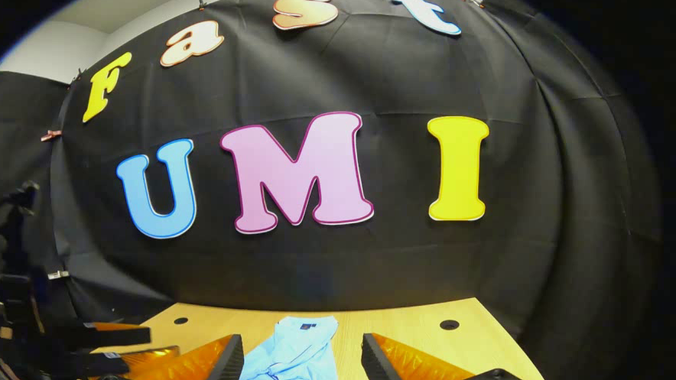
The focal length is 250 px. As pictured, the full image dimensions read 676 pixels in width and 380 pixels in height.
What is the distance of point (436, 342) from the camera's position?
42.5 centimetres

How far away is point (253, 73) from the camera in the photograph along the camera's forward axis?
22.48 inches

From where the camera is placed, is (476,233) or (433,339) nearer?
(433,339)

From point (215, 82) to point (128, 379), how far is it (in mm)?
734

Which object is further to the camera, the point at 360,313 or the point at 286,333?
the point at 360,313

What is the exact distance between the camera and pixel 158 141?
0.566m

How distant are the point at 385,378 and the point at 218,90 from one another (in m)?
0.732

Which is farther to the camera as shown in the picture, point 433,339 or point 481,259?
point 481,259

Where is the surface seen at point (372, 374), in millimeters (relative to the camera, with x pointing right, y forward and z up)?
(25, 96, -110)

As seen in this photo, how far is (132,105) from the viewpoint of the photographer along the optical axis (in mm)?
547

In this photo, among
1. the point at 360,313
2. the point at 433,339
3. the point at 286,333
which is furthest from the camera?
the point at 360,313

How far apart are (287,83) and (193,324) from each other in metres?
0.834

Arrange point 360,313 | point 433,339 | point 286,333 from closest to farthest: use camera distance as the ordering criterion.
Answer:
point 433,339 → point 286,333 → point 360,313

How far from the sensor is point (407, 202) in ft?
1.936

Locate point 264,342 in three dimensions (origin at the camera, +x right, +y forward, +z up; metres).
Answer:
(-0.164, 0.456, -0.409)

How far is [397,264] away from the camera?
61.4cm

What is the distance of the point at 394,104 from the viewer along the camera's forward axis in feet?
1.856

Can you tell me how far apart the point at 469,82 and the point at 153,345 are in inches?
47.52

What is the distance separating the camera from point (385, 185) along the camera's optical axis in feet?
1.921

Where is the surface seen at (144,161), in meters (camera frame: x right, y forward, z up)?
(-0.557, 0.559, 0.125)

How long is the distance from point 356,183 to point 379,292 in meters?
0.351

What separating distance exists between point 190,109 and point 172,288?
68.6 cm

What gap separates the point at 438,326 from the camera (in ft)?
1.613
